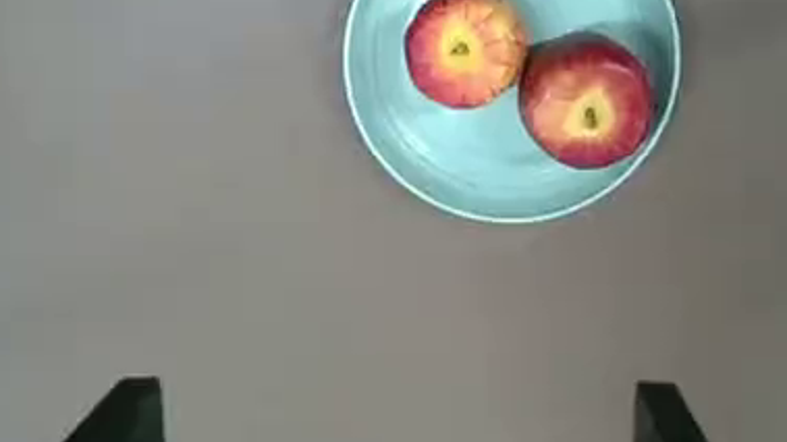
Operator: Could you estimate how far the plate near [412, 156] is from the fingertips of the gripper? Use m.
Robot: Distance is 0.36 m.
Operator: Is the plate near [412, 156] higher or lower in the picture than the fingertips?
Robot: In the picture, the plate near [412, 156] appears higher than the fingertips.
